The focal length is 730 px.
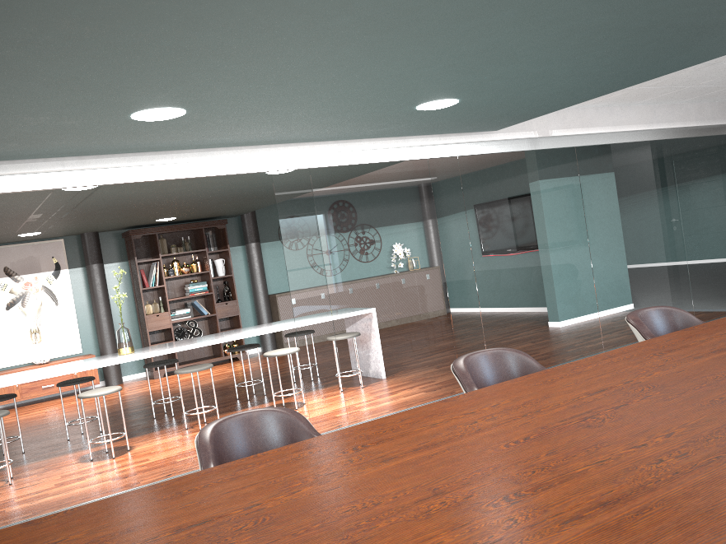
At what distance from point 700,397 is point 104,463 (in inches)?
179

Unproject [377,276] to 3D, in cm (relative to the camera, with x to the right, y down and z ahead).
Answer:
(11, 4, 519)

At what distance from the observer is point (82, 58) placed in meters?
2.42

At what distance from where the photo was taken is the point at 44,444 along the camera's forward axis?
652cm

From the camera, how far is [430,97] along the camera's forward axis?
12.9 feet

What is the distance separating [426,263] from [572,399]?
3.14m

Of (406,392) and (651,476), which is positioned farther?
(406,392)

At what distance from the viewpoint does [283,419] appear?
8.61 feet

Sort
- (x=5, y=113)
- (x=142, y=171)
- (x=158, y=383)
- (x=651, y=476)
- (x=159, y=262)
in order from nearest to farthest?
(x=651, y=476)
(x=5, y=113)
(x=142, y=171)
(x=158, y=383)
(x=159, y=262)

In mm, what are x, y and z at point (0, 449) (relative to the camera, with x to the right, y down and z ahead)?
(-3218, 1581, 6569)

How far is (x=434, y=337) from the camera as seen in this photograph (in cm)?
540

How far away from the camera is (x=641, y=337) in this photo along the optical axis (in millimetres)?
3500

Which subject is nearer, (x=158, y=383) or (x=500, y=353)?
(x=500, y=353)

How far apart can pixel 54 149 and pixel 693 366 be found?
320 cm

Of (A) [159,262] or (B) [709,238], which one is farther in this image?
(A) [159,262]

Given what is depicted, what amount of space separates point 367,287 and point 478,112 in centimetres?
142

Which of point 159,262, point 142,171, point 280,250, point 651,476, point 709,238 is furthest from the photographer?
point 280,250

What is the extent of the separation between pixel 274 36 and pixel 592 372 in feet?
5.37

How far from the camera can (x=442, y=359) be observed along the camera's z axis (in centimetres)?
543

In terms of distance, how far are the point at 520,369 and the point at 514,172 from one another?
3.03 meters

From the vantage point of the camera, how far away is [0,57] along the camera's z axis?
7.50 feet

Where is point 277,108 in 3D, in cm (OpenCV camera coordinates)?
(-42, -81, 363)

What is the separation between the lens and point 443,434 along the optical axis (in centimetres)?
212
